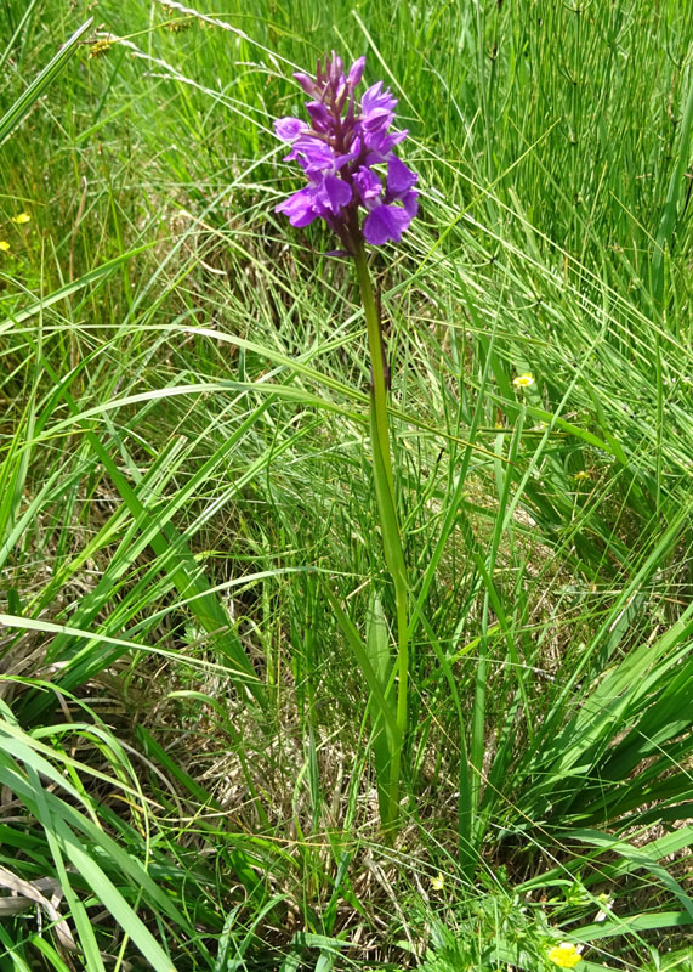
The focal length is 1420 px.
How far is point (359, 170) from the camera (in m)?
0.56
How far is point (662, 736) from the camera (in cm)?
68.7
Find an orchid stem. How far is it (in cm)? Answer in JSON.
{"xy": [388, 525], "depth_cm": 59.7}
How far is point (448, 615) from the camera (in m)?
0.73
